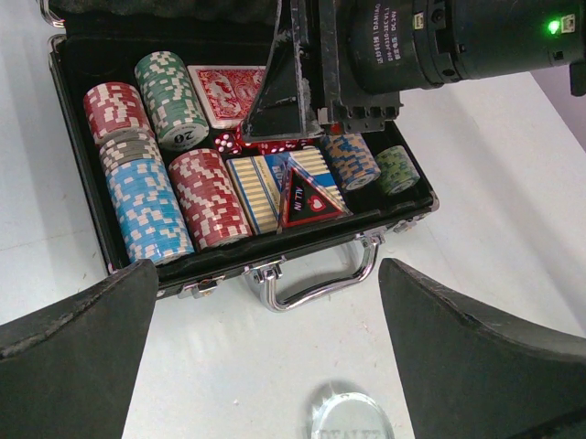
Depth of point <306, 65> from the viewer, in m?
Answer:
Approximately 0.229 meters.
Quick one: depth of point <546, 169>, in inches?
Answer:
Approximately 23.0 inches.
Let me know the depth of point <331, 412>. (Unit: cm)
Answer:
Approximately 28.0 centimeters.
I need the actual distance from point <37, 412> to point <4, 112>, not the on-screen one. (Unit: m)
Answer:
Approximately 0.277 meters.
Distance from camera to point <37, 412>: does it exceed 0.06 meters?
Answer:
Yes.
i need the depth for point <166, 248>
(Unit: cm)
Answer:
Approximately 23.0 centimeters.
